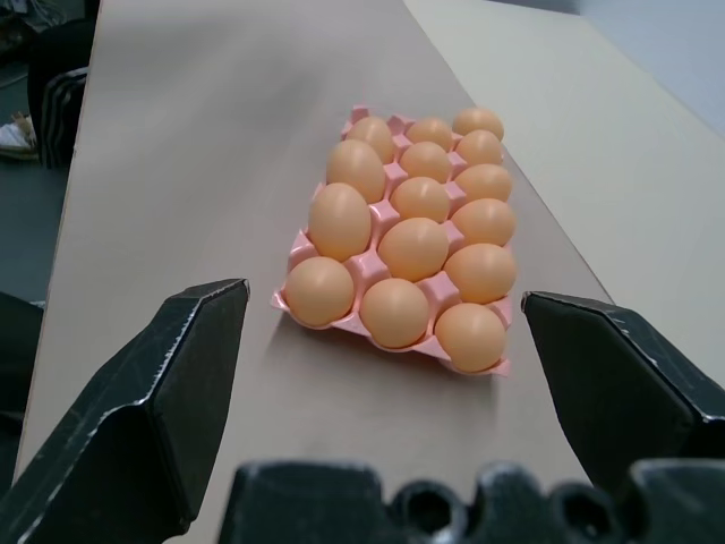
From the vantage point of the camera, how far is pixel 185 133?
0.36 m

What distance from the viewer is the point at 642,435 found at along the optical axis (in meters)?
0.07

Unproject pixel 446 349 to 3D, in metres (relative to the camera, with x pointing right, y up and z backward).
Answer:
(0.046, -0.043, -0.241)

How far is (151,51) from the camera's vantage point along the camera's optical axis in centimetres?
42.4

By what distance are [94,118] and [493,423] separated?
0.36m

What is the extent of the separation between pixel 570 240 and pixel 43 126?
114.3cm

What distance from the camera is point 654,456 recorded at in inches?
2.51

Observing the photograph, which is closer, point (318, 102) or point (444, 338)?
point (444, 338)

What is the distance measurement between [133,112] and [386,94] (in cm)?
24.8

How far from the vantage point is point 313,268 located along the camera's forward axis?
0.800 feet

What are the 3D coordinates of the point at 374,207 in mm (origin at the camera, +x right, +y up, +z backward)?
(9, 40, -296)

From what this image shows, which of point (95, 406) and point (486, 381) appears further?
point (486, 381)

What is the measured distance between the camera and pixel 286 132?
39.0cm

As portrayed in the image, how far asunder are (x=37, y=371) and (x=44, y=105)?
1019 millimetres

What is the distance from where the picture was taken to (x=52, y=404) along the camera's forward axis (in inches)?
8.04

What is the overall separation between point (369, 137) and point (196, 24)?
283mm

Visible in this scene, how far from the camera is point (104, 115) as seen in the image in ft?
1.14

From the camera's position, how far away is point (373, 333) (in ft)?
0.78

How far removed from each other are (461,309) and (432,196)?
0.09 metres

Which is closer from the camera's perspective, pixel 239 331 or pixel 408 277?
pixel 239 331

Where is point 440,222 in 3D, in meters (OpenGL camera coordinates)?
(0.053, 0.031, -0.304)

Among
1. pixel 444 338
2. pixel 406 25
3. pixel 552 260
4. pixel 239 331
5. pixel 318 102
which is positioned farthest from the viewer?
pixel 406 25

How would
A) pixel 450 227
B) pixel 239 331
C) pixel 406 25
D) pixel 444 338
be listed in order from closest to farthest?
1. pixel 239 331
2. pixel 444 338
3. pixel 450 227
4. pixel 406 25
